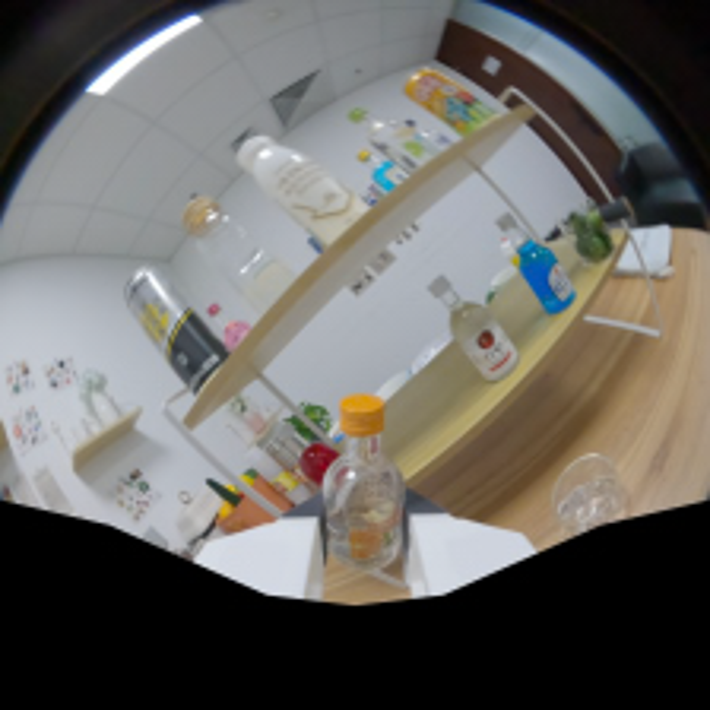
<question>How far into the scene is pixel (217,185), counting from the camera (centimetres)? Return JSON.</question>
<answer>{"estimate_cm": 171.1}</answer>
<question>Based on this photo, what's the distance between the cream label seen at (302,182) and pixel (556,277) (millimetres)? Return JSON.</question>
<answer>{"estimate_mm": 227}</answer>
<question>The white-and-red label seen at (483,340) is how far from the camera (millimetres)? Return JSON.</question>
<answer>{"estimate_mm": 202}</answer>
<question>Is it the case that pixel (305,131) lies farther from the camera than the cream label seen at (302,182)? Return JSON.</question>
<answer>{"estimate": true}</answer>
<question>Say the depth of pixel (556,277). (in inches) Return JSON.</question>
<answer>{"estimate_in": 7.3}</answer>
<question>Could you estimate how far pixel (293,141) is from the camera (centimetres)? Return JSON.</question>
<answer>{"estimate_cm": 174.3}</answer>
